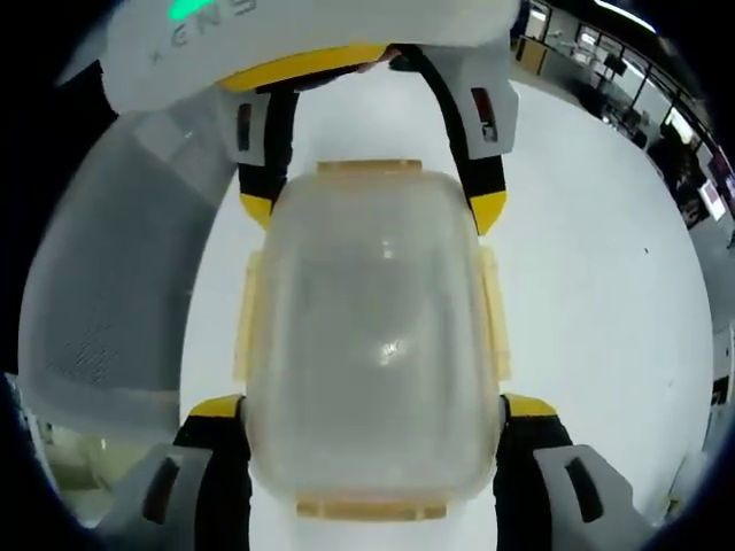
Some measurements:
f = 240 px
more distant of the spot at pixel (255, 196) / the spot at pixel (224, 99): spot at pixel (255, 196)
the spot at pixel (557, 158) distance to camera (mm): 244
shallower of the spot at pixel (347, 148) and the spot at pixel (239, 303): spot at pixel (239, 303)
